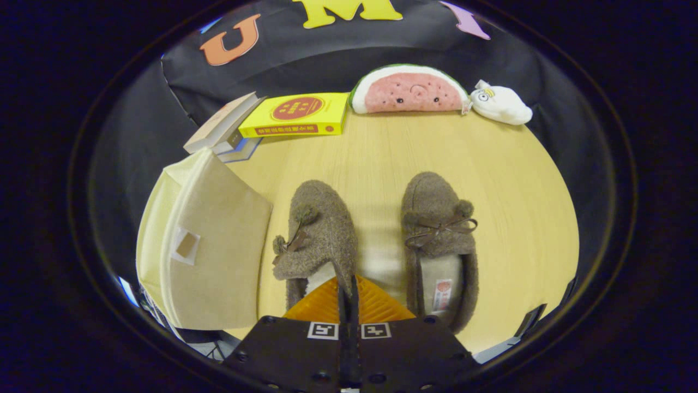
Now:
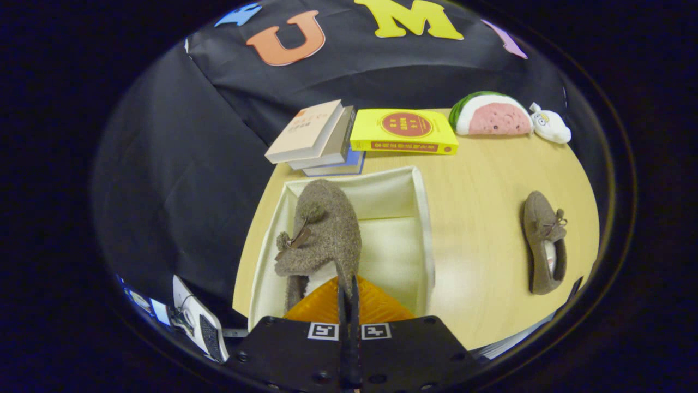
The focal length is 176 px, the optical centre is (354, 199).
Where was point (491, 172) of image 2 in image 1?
[381, 151]
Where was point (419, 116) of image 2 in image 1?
[316, 99]
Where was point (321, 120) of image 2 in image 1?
[227, 112]
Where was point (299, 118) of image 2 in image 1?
[220, 111]
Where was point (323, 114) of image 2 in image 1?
[232, 107]
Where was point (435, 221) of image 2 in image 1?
[282, 205]
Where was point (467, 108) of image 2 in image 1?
[364, 82]
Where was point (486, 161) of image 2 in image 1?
[380, 138]
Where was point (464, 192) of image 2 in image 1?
[328, 174]
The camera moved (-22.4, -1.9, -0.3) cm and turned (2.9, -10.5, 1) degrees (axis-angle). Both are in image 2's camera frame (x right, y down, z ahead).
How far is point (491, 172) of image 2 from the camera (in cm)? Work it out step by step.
Match in image 1: (381, 151)
Lens distortion: too large to triangulate
Depth by eye ≈ 32.7 cm
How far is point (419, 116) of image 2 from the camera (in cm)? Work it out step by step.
Match in image 1: (316, 99)
Lens distortion: too large to triangulate
Depth by eye ≈ 43.5 cm
